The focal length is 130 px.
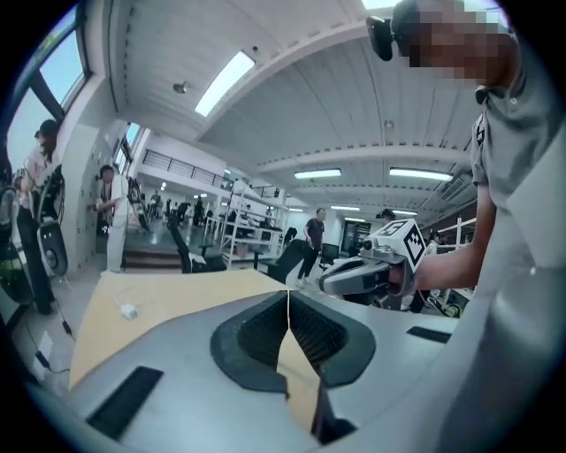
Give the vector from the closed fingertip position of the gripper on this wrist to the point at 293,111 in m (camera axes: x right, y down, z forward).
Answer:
(0.096, -1.802, 1.566)

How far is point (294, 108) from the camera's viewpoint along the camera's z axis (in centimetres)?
160.2

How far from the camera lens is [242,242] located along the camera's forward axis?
11.214 feet

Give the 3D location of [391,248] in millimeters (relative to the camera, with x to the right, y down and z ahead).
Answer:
(173, 37, 187)

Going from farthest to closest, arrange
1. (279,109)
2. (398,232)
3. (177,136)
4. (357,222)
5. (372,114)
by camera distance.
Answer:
1. (357,222)
2. (177,136)
3. (279,109)
4. (372,114)
5. (398,232)

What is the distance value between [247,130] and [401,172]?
9.974ft

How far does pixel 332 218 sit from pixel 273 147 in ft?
11.264

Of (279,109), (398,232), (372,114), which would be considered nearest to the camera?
(398,232)

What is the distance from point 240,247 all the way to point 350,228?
4.266 meters

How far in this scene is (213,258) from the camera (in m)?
1.617

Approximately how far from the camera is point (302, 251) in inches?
69.37

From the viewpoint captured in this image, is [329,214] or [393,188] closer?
[393,188]

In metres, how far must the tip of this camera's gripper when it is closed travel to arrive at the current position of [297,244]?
1.774

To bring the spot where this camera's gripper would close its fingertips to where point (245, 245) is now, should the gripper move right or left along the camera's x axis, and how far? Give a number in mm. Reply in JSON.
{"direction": "left", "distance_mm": 1092}

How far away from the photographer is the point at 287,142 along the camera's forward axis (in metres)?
2.504

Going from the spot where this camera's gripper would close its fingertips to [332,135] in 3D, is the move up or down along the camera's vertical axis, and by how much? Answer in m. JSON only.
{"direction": "up", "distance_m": 1.657}

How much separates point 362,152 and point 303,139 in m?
1.138

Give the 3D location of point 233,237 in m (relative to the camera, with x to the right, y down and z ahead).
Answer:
(-1.304, 0.281, 3.135)

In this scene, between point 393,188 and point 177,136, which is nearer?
point 177,136

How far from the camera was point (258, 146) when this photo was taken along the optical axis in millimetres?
2804

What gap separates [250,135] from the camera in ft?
7.970

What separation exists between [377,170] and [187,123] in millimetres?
4338

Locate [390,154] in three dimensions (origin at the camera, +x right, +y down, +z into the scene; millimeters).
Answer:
(1800, -1244, 1802)

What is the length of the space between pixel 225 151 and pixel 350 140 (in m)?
2.932

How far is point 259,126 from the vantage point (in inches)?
84.23

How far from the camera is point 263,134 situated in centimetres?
234.0

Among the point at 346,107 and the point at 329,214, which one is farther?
the point at 329,214
